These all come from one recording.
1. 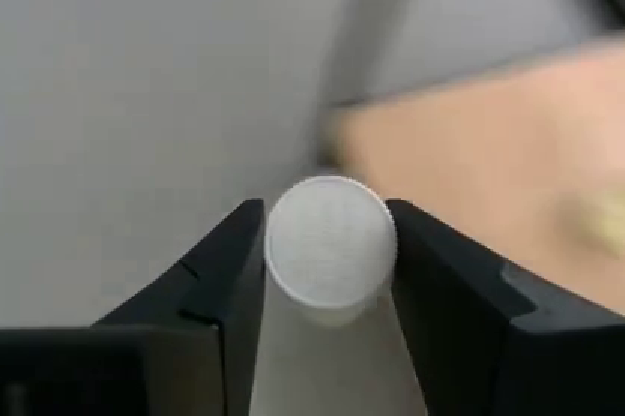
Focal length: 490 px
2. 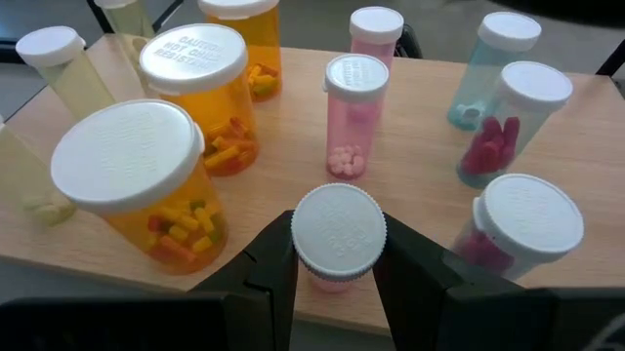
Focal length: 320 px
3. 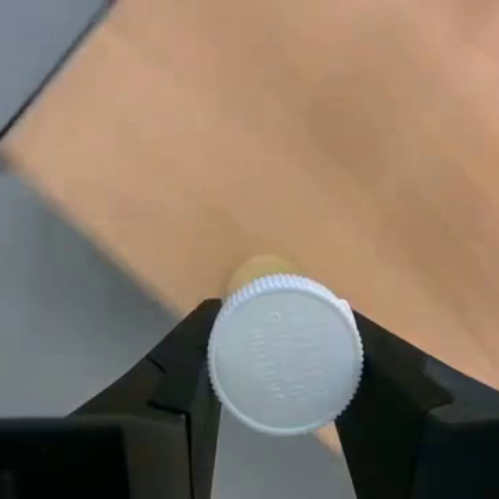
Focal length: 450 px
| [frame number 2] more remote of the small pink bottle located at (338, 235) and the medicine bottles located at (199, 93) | the medicine bottles |
